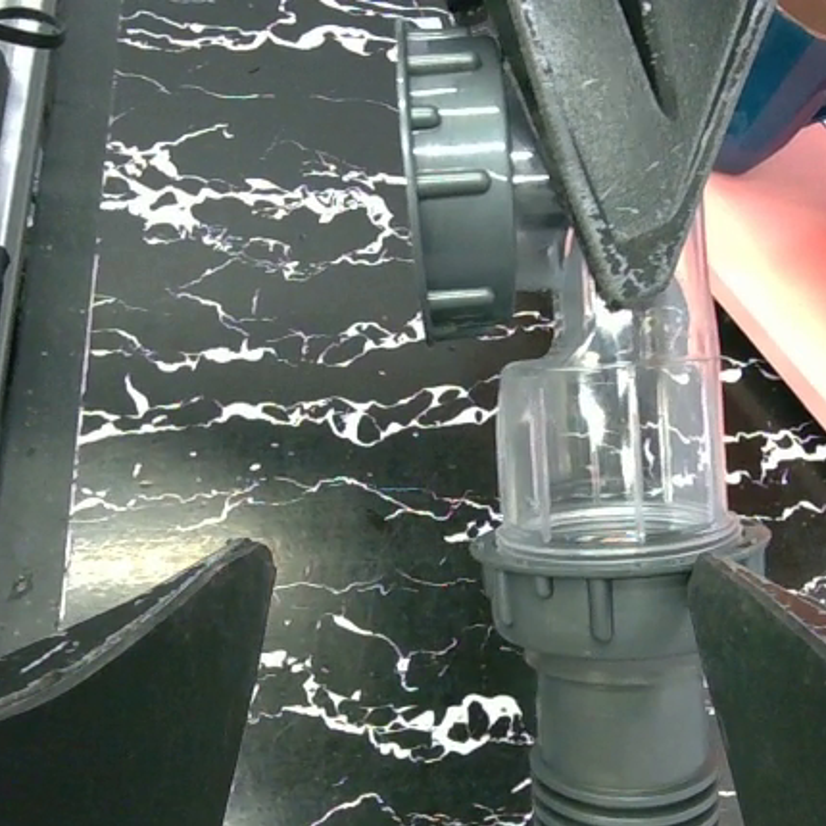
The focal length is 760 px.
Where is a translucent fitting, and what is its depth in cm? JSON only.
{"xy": [611, 423], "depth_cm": 15.3}
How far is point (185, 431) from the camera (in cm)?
36.8
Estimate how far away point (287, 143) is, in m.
0.451
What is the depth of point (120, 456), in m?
0.356
